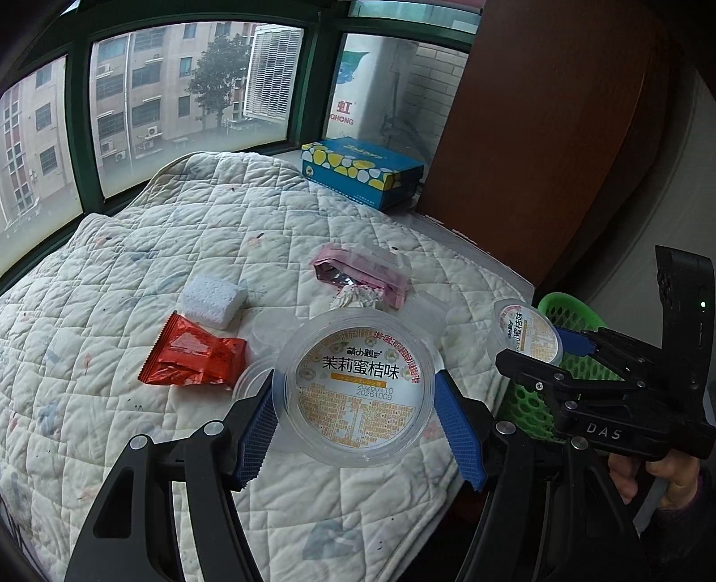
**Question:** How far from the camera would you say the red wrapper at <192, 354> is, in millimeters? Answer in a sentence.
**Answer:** The red wrapper at <192, 354> sits 216 millimeters from the camera.

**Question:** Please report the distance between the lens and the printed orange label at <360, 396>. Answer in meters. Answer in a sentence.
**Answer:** The distance from the camera to the printed orange label at <360, 396> is 0.115 meters.

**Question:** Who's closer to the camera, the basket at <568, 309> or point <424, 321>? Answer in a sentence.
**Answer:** Looking at the basket at <568, 309> and point <424, 321>, what sits nearer the lens is point <424, 321>.

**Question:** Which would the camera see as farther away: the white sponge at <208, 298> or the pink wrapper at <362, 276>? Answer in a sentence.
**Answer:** Seen from the camera, of the white sponge at <208, 298> and the pink wrapper at <362, 276> the further one is the pink wrapper.

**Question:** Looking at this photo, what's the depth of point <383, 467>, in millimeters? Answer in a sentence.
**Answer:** Along the camera's viewing axis, point <383, 467> is 209 millimeters out.

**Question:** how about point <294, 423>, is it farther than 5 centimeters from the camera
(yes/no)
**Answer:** Yes

